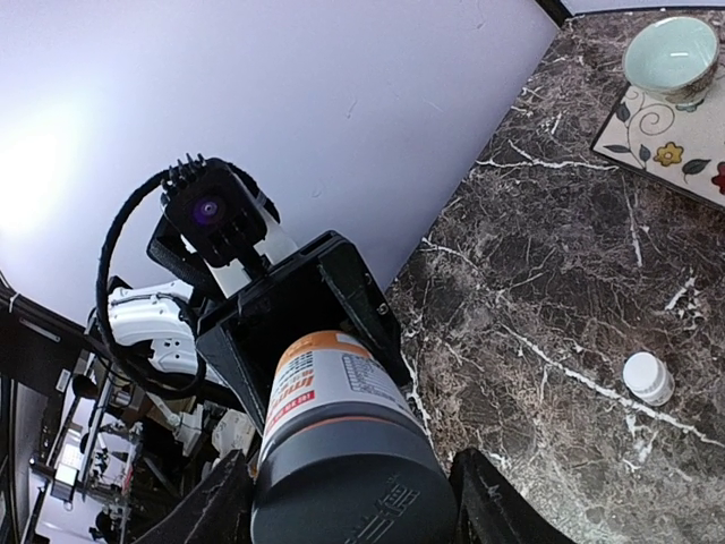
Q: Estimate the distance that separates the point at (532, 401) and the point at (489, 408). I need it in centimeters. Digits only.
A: 5.5
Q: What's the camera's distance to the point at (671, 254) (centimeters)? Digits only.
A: 27.6
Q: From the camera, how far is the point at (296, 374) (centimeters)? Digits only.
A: 12.8
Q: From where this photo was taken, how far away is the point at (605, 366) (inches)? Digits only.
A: 11.7
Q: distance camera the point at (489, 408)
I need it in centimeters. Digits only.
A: 38.9
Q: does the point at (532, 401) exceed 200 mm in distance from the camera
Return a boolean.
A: true
